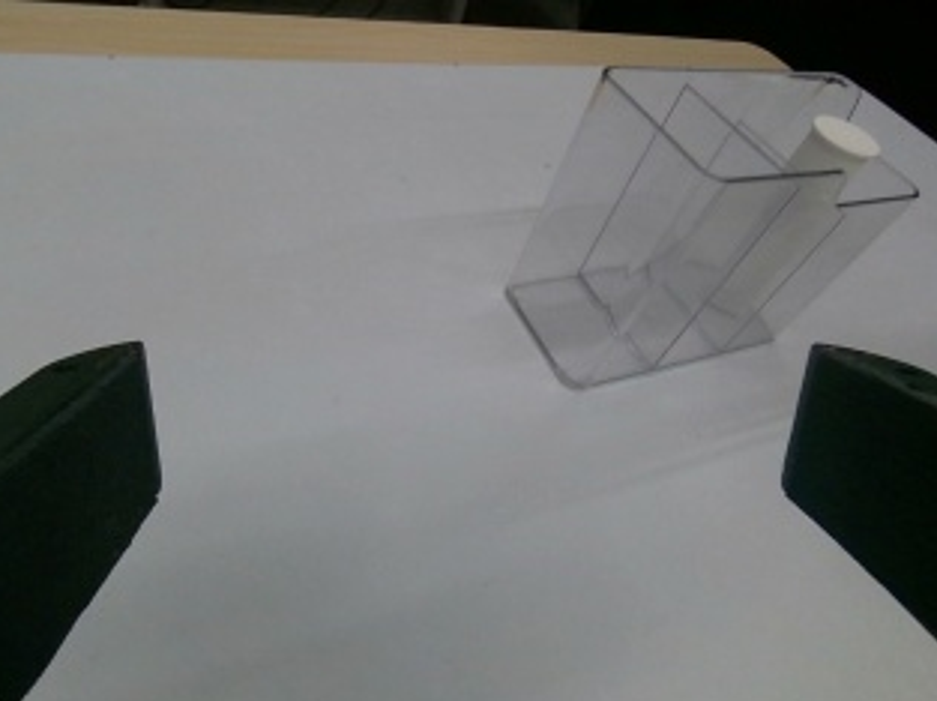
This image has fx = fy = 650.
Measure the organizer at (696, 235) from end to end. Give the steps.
Physical span ≈ 16.1 cm
Edges: (541, 346), (826, 72)
Span in the image = √((826 - 541)² + (346 - 72)²) = 395 px
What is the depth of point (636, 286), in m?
0.214
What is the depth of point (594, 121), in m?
0.216
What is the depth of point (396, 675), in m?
0.176
